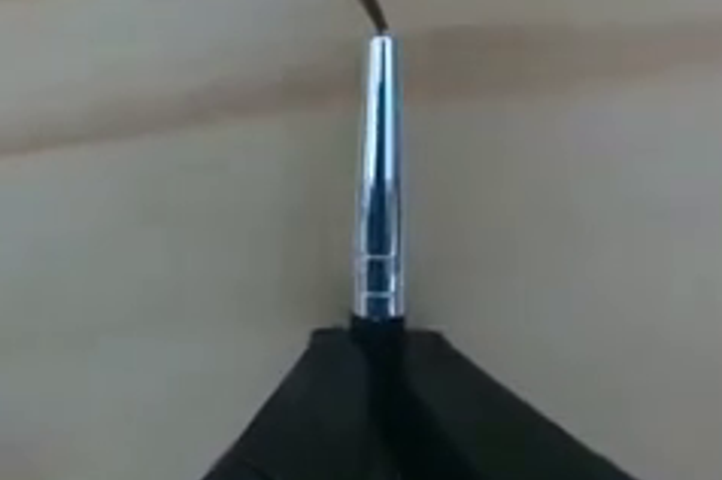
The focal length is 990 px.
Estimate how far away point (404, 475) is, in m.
0.093
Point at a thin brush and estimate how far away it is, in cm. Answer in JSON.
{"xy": [371, 192], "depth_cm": 11.0}
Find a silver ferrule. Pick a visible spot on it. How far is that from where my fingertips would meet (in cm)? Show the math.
Where the fingertips would meet: at (380, 366), depth ≈ 10.9 cm
Silver ferrule: at (371, 305), depth ≈ 11.0 cm
Ahead = object depth − fingertip depth = 11.0 − 10.9 = 0.1 cm
Right of the fingertips ≈ -0.1 cm
Down from the fingertips ≈ -0.7 cm
Distance = √(ahead² + right² + down²) = √(0.1² + (-0.1)² + (-0.7)²) = 0.7 cm
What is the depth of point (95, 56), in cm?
11.3
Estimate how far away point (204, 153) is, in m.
0.113
